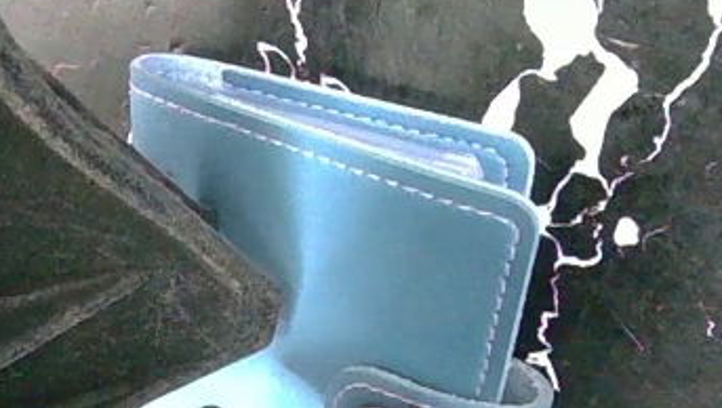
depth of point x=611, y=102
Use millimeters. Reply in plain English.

About 140 mm from the camera.

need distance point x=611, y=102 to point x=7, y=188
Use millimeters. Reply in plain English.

Around 87 mm.

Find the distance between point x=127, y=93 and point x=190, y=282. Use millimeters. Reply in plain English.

I'd say 65 mm.

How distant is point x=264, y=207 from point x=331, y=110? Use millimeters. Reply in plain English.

The distance is about 21 mm.

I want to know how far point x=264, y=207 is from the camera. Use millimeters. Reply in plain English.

Around 152 mm.

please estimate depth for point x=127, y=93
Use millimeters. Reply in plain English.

Estimated at 181 mm.

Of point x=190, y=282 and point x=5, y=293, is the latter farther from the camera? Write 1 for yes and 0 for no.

0

